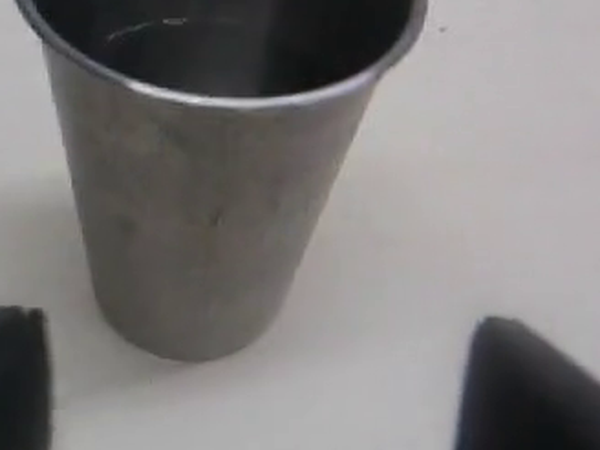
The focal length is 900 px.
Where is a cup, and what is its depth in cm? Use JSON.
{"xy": [220, 8], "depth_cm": 24.5}
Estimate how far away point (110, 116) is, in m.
0.179
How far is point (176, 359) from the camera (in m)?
0.268
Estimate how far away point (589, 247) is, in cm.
32.0
